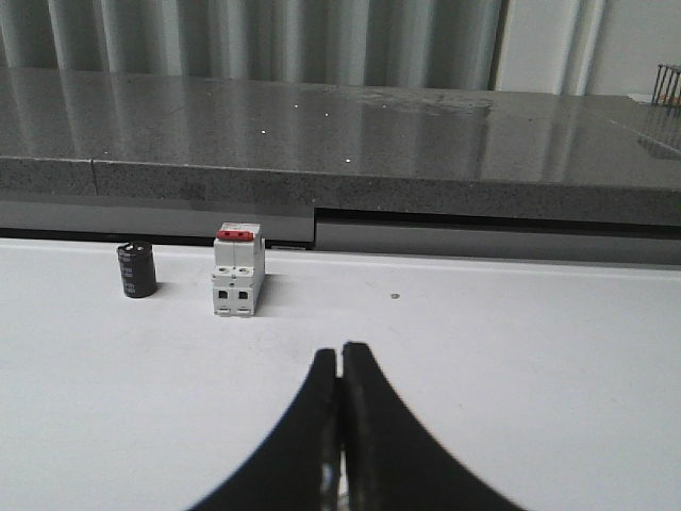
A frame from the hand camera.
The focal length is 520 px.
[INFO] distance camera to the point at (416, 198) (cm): 55
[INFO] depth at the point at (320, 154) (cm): 60
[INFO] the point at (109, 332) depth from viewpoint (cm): 44
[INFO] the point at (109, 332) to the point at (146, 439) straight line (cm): 13
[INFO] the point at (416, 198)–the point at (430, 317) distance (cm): 13
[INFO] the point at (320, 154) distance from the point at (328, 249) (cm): 11
